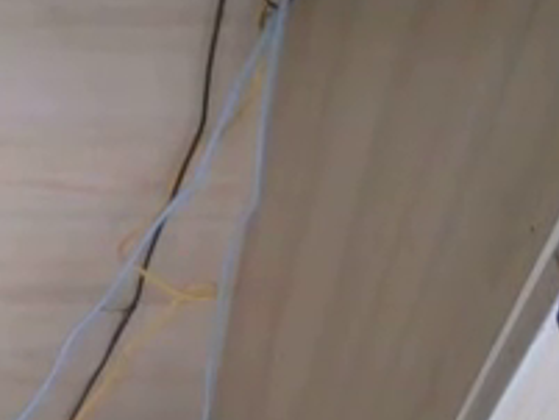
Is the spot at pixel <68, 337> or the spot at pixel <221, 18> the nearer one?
Closer: the spot at pixel <221, 18>

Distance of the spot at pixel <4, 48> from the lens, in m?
I'd say 0.881 m.

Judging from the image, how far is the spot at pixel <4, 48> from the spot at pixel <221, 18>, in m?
Looks like 0.207 m.

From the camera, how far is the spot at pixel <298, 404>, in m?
About 0.833 m from the camera.

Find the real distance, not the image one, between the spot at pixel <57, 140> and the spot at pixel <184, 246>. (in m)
Roughly 0.199 m.

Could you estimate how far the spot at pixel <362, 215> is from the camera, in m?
Somewhere near 0.696 m.

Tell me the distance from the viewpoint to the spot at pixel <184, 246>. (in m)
The depth is 1.060 m.

